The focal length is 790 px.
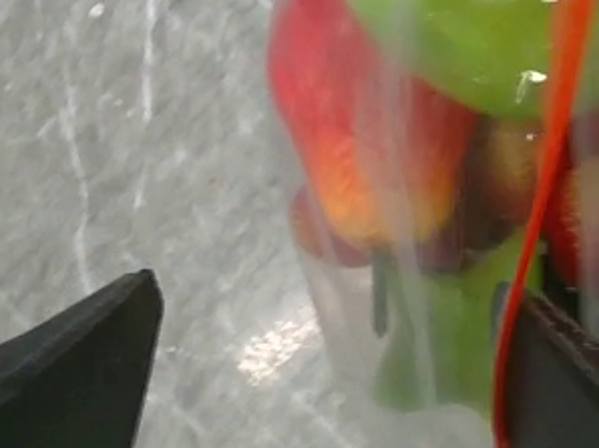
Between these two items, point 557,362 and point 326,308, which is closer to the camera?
point 557,362

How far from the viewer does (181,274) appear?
1.294 feet

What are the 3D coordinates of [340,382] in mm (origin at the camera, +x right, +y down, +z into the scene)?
(20, 74, 368)

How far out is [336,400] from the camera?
369mm

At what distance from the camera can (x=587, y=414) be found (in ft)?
0.29

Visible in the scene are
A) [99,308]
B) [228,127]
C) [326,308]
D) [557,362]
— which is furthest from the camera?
[228,127]

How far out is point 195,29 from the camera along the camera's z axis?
39.8 cm

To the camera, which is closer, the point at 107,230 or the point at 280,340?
the point at 280,340

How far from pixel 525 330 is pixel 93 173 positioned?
324mm

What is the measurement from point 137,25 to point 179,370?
17.6 cm

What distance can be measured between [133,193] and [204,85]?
0.07 meters

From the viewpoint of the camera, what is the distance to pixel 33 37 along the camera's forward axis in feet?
1.39

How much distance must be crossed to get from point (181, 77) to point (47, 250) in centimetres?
11.4

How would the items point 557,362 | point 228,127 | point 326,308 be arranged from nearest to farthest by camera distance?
point 557,362 → point 326,308 → point 228,127

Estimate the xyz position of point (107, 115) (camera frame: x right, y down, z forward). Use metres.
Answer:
(-0.098, -0.056, 0.410)

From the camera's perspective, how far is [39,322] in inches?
16.40

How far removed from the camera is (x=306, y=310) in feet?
1.23

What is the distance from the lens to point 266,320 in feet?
1.25

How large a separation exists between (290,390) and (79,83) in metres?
0.19

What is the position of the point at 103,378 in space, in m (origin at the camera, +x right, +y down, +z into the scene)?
(-0.029, 0.023, 0.120)

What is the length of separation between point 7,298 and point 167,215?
10.1 centimetres

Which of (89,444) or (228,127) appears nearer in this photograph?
(89,444)

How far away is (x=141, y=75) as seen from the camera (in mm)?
405
